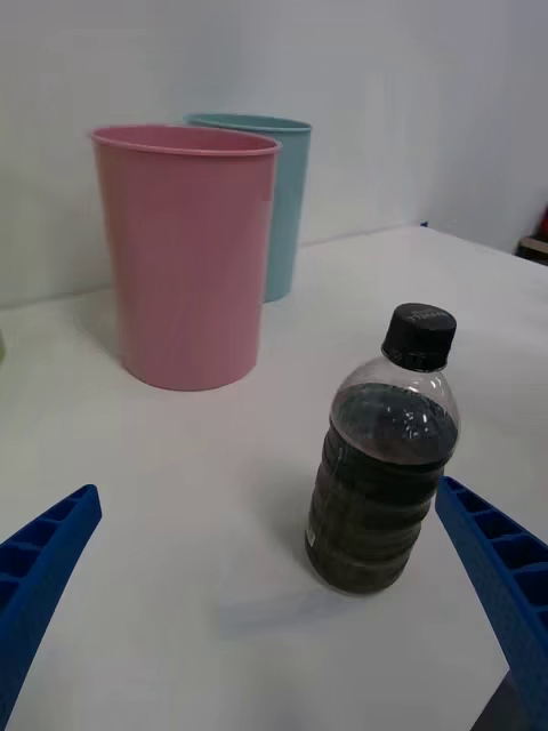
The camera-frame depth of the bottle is 22.1 cm.
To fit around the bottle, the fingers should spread 6.5 cm.
